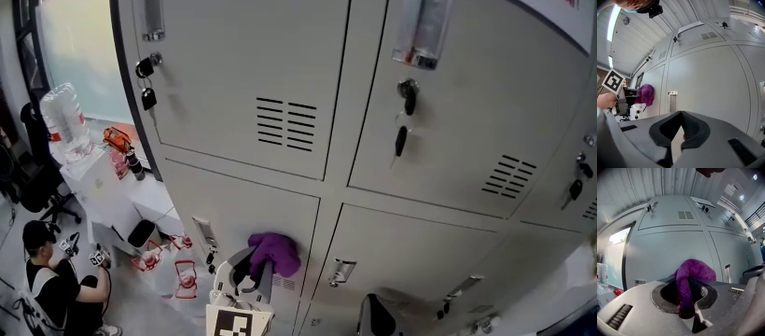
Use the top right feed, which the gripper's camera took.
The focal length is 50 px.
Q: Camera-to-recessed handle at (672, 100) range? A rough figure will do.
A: 16 centimetres
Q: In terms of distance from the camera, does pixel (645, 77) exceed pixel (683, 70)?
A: Yes
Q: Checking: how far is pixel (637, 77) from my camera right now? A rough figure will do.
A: 262 centimetres
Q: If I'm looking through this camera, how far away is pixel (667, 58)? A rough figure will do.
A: 24 centimetres
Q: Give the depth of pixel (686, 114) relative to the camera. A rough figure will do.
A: 9 centimetres
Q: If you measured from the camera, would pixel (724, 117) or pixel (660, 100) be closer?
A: Pixel (724, 117)
